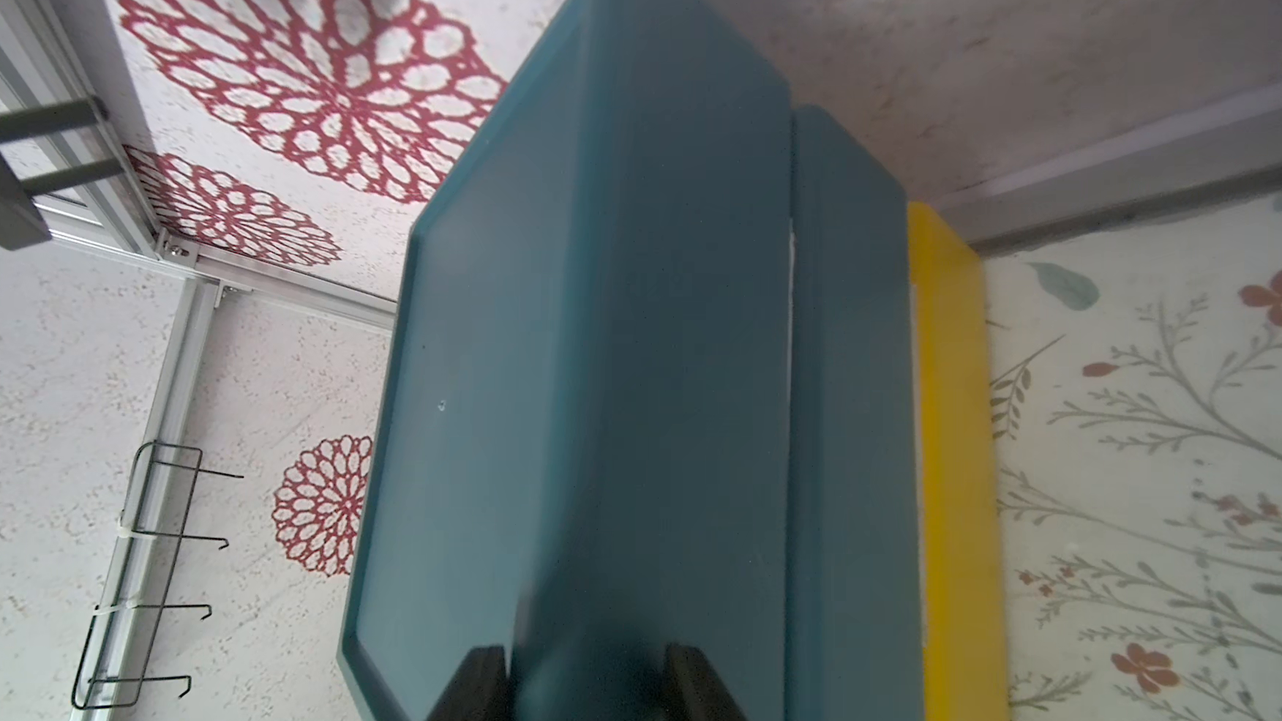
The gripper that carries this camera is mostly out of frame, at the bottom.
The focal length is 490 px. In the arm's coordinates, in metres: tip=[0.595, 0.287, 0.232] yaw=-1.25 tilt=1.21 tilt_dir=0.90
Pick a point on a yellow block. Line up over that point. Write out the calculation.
Yellow block: at (966, 668)
Spot straight below the gripper: (586, 679)
Gap right in the picture ≈ 0.005 m
Gap up in the picture ≈ -0.001 m
Picture right, in the arm's axes = (cos(yaw), sin(yaw)) = (cos(-1.25), sin(-1.25)) = (0.315, -0.949)
Picture up, in the arm's axes = (-sin(yaw), cos(yaw)) = (0.949, 0.315)
Move = gap right × picture right + gap up × picture up = 0.005 × (0.315, -0.949) + (-0.001) × (0.949, 0.315) = (0.001, -0.005) m
Target = tip + move = (0.595, 0.287) + (0.001, -0.005) = (0.596, 0.282) m
Distance to move = √(0.001² + (-0.005)²) = 0.005 m
Lined up before the move (within 0.02 m)? 0.005 < 0.02, so yes
